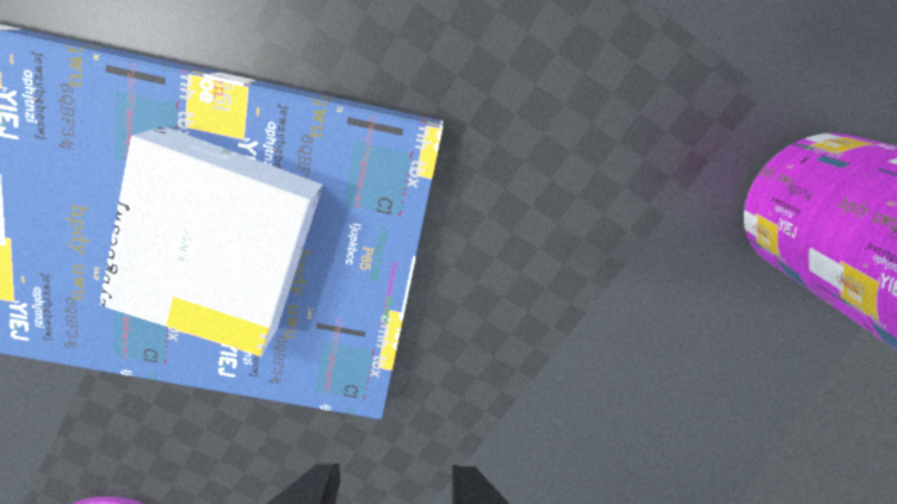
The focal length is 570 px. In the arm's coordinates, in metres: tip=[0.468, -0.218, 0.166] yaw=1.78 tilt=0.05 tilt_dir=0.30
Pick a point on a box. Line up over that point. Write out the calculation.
Box: at (206, 240)
Where the gripper would land: (422, 238)
Offset right in the image ≈ -0.084 m
Offset up in the image ≈ 0.013 m
Image right, in the arm's axes = (cos(yaw), sin(yaw)) = (cos(1.78), sin(1.78)) = (-0.208, 0.978)
Image up, in the arm's axes = (-sin(yaw), cos(yaw)) = (-0.978, -0.208)
Move = offset right × image right + offset up × image up = -0.084 × (-0.208, 0.978) + 0.013 × (-0.978, -0.208) = (0.005, -0.085) m
Target = tip + move = (0.468, -0.218) + (0.005, -0.085) = (0.473, -0.303) m
Length of the move = √(0.005² + (-0.085)²) = 0.085 m
Lined up before moving (within 0.02 m)? 0.085 ≥ 0.02, so no
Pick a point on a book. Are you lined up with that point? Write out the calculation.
Book: at (288, 129)
Where the gripper would land: (422, 238)
Offset right in the image ≈ -0.056 m
Offset up in the image ≈ 0.054 m
Image right, in the arm's axes = (cos(yaw), sin(yaw)) = (cos(1.78), sin(1.78)) = (-0.208, 0.978)
Image up, in the arm's axes = (-sin(yaw), cos(yaw)) = (-0.978, -0.208)
Move = offset right × image right + offset up × image up = -0.056 × (-0.208, 0.978) + 0.054 × (-0.978, -0.208) = (-0.041, -0.066) m
Target = tip + move = (0.468, -0.218) + (-0.041, -0.066) = (0.427, -0.284) m
Length of the move = √((-0.041)² + (-0.066)²) = 0.078 m
Lined up (within 0.02 m)? 0.078 ≥ 0.02, so no
